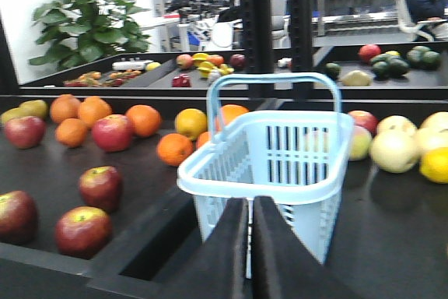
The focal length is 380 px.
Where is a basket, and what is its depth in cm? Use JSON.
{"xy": [264, 156], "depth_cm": 69.0}
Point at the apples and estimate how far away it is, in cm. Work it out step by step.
Location: (99, 186)
Opposite edges: (79, 179), (121, 193)
Apparent size = √((121 − 79)² + (193 − 179)²) = 44 px
Actual size ≈ 7.4 cm
Distance = focal length × actual size ÷ apparent size = 380 × 7.4 ÷ 44 = 63.9 cm
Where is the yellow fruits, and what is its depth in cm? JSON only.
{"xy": [443, 163], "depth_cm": 66.4}
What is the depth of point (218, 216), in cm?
46.6
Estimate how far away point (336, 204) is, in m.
0.58
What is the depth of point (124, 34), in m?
2.89
